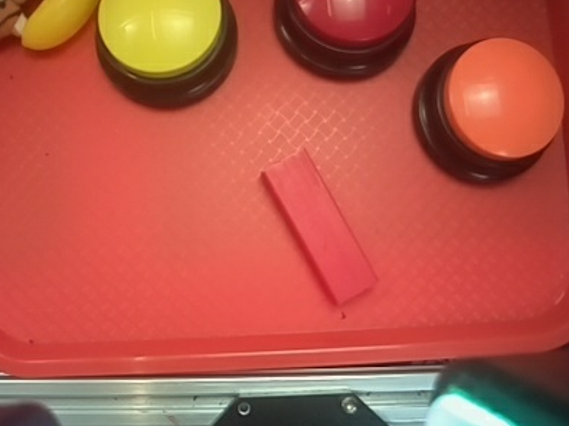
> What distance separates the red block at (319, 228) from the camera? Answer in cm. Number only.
27.7
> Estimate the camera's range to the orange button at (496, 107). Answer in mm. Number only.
258
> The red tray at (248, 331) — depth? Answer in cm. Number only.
28.8
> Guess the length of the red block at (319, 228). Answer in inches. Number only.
3.6
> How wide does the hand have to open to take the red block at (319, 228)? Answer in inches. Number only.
1.2
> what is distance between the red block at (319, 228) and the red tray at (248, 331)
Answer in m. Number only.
0.075
